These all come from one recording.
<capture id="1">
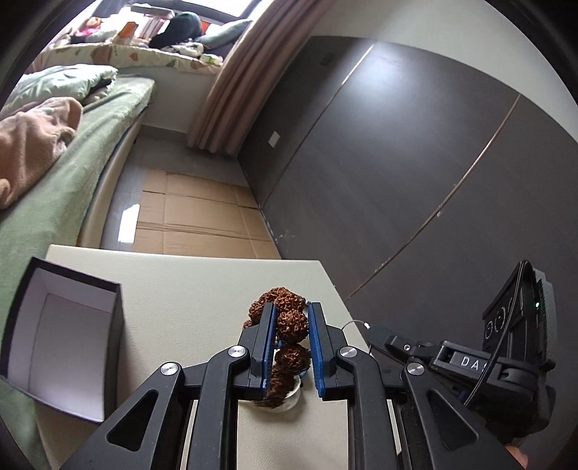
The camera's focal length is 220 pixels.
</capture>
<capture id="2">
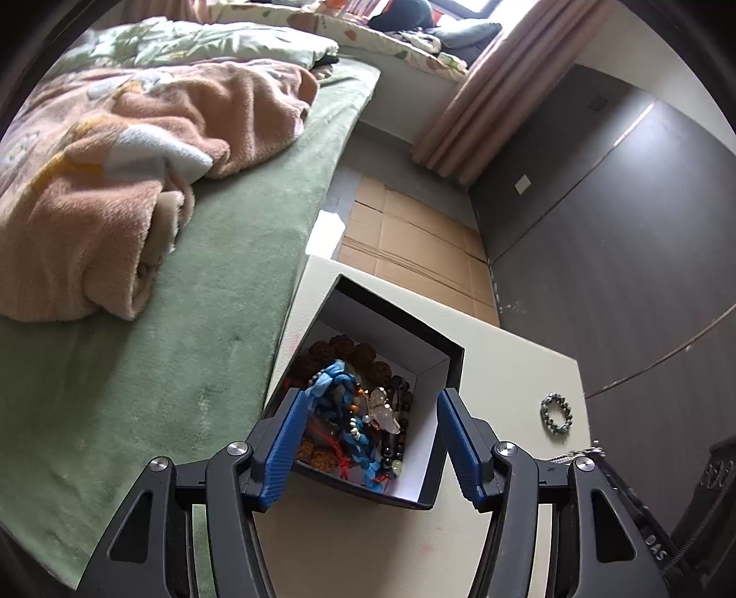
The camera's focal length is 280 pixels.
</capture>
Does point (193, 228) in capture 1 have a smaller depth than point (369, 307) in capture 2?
nope
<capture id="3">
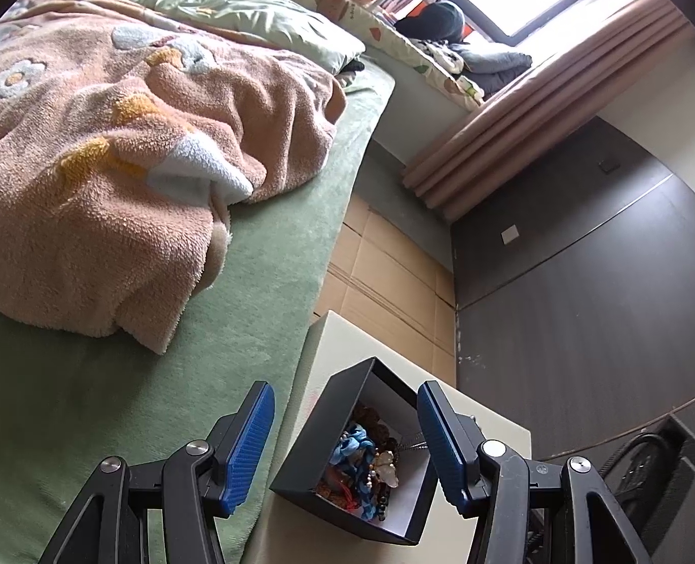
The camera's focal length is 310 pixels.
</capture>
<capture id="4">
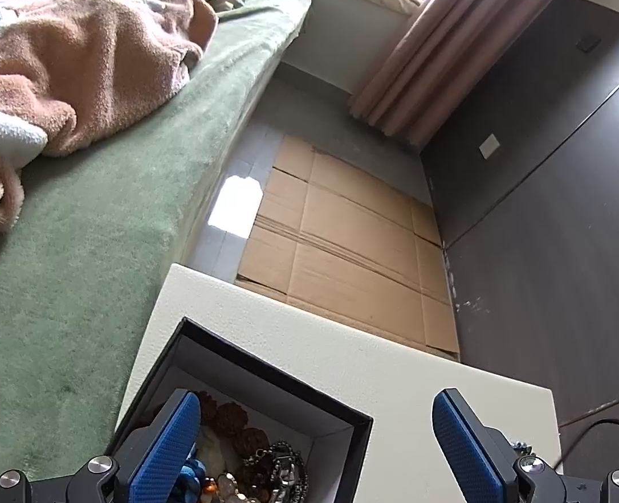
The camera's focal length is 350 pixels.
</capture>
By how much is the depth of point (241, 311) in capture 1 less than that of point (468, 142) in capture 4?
1.07 m
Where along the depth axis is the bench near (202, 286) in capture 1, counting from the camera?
0.26 m
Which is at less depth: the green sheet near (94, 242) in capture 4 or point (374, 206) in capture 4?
the green sheet near (94, 242) in capture 4
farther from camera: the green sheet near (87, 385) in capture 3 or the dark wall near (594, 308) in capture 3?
the dark wall
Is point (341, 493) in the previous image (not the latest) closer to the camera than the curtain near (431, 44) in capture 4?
yep
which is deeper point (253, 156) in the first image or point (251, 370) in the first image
point (253, 156) in the first image
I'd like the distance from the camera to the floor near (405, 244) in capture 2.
1.06 m
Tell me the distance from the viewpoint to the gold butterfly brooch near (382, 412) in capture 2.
0.17 m
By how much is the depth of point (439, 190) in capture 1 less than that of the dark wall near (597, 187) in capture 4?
0.15 m
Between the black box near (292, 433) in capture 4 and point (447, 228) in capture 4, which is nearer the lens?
the black box near (292, 433) in capture 4
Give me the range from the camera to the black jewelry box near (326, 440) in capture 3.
0.18 m
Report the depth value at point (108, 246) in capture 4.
0.21 m
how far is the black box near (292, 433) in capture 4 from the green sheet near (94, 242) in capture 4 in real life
0.18 m
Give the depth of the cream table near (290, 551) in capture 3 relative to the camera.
0.16 m
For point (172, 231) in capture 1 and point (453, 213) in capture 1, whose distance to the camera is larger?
point (172, 231) in capture 1
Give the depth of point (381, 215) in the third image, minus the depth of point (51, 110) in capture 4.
1.19 m
